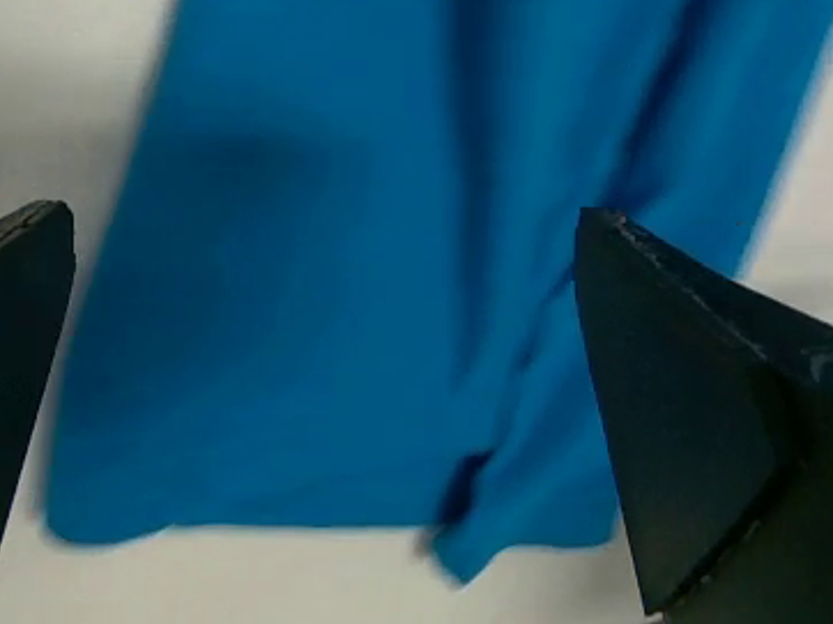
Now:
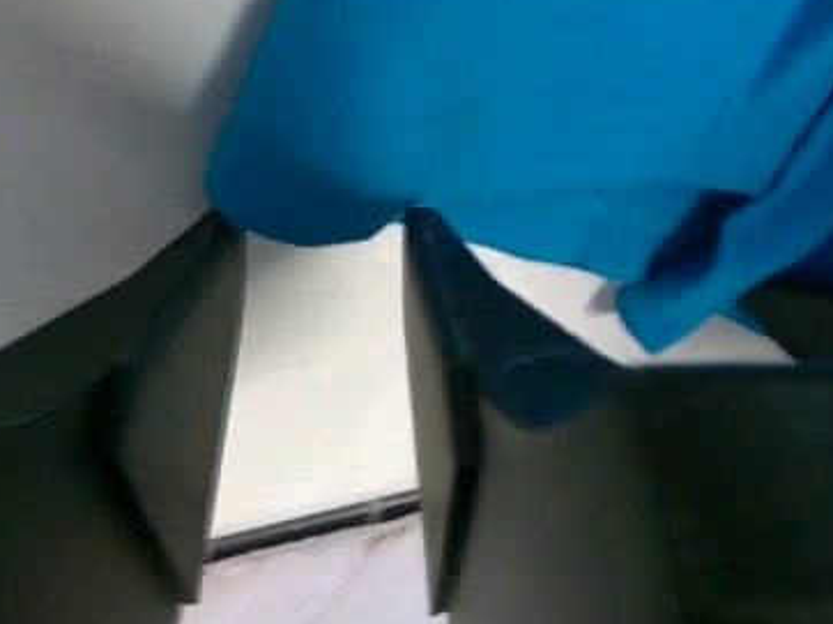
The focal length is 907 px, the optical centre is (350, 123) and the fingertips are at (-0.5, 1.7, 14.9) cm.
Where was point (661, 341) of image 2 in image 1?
[471, 571]
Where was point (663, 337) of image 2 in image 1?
[472, 567]
